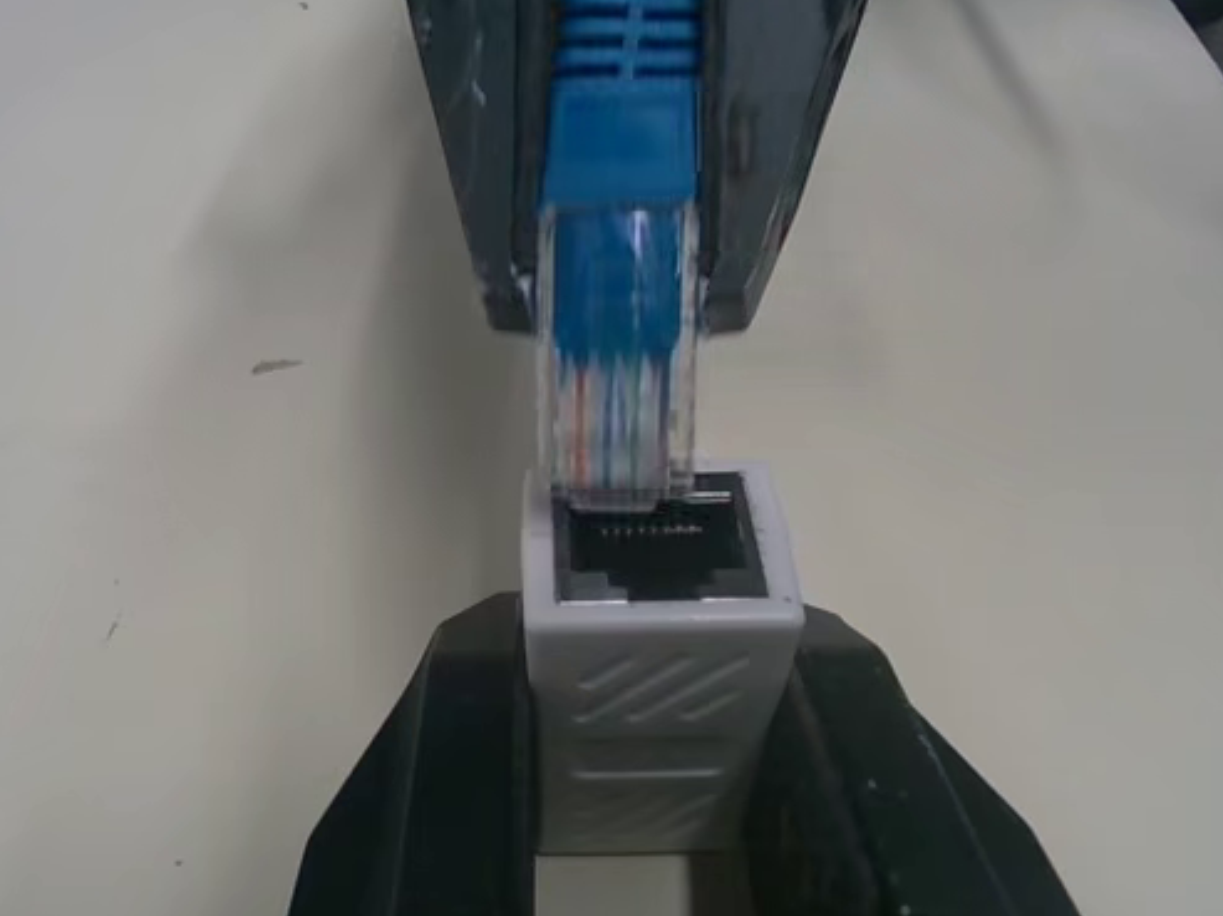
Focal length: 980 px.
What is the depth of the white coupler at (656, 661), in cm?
7.3
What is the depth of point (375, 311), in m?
0.150
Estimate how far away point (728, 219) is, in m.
0.068
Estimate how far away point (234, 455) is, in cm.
13.0
